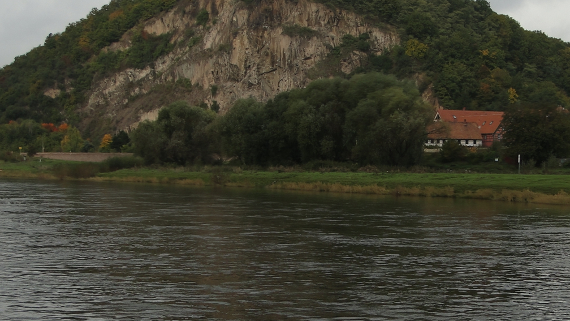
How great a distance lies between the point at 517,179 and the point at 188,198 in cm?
2723

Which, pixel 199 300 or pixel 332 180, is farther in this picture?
pixel 332 180

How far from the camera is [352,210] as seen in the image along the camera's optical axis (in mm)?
44268

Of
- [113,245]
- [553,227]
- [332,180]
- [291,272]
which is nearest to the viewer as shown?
[291,272]

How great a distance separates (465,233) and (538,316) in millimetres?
16671

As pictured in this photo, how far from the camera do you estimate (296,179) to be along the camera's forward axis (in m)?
74.1

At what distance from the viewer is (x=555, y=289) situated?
18096 mm

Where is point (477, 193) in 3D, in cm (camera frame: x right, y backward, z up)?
(1502, -5518, -256)

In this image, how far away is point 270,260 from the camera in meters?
23.1

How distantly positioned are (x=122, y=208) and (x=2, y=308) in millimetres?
30387

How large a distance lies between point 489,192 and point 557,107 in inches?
1161

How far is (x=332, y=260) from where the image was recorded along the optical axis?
2297cm

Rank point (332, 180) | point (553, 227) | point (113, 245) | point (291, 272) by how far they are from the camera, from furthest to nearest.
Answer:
point (332, 180) > point (553, 227) > point (113, 245) > point (291, 272)

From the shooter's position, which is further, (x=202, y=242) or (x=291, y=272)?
(x=202, y=242)

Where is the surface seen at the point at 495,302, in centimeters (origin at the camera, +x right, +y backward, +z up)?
(492, -1641, -330)

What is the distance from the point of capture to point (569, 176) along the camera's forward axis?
59.6 meters

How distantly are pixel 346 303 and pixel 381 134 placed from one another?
6149 cm

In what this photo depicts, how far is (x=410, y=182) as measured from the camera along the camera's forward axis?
6243 centimetres

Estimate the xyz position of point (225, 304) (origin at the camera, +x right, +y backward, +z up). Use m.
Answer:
(-1.32, -16.05, -3.23)

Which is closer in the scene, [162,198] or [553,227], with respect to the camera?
[553,227]

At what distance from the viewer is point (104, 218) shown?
126 ft

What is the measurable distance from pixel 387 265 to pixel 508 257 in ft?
15.5

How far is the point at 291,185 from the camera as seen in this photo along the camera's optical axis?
7050 centimetres
